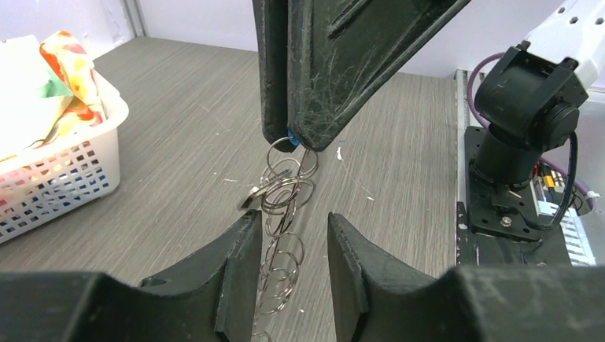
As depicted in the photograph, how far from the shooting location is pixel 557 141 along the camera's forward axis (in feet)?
1.077

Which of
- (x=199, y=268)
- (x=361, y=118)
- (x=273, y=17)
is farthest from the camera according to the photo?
(x=361, y=118)

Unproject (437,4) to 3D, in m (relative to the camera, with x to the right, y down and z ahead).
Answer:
(0.047, -0.058, 0.118)

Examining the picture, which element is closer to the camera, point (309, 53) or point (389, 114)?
point (309, 53)

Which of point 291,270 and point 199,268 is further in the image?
point 291,270

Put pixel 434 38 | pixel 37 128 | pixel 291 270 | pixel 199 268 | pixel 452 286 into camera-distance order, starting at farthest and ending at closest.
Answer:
pixel 434 38, pixel 37 128, pixel 291 270, pixel 199 268, pixel 452 286

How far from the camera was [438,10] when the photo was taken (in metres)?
0.117

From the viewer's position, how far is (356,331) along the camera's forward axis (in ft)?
0.245

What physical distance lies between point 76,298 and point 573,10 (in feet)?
1.377

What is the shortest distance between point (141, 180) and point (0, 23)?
41.0 cm

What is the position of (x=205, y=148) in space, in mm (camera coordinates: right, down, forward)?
(-133, -31, 467)

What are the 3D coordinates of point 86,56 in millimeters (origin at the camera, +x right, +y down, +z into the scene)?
(-250, -132, 389)

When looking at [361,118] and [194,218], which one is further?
[361,118]

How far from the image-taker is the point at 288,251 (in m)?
0.340

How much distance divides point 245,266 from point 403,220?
0.302 metres

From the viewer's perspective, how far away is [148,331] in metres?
0.044

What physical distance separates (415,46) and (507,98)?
27.2cm

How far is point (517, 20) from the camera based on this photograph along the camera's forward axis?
1.878ft

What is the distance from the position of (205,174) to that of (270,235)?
0.140 meters

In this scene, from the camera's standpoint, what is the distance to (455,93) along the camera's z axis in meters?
0.593

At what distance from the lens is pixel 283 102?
0.126 m

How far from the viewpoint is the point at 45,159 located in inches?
11.96

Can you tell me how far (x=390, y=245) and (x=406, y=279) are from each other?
287 mm
